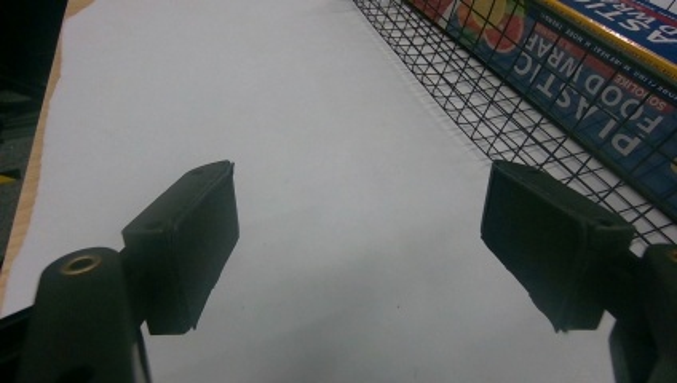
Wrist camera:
Q1. Estimate how far from the lens the surface at (x=396, y=331) is. Report lengths in meters. Number only.
A1. 0.128

Q2. Can you tell me whether the surface at (x=538, y=345) or the surface at (x=500, y=214) is closer to the camera?
A2. surface at (x=500, y=214)

Q3. What depth would a depth sensor at the camera report for the surface at (x=581, y=214)? Report lengths in meters. Number only.
A3. 0.073

Q4. I want to know how far the surface at (x=313, y=149) is from the camera. Report lengths in meters. Number only.
A4. 0.189

Q5. What distance separates the surface at (x=374, y=353) from the camera? Report lengths in meters. Number only.
A5. 0.123

